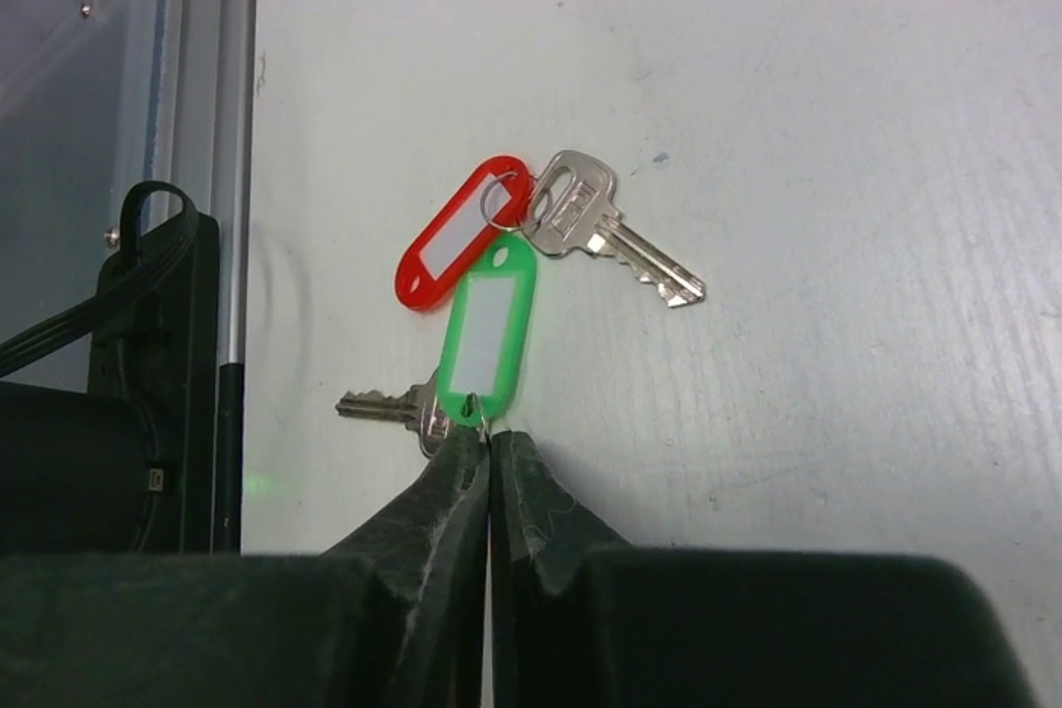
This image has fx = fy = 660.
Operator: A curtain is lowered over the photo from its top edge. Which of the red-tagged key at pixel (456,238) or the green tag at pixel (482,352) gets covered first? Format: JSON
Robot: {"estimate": "the red-tagged key"}
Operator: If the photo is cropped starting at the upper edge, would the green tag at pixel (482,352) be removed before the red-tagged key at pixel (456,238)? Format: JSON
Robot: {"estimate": "no"}
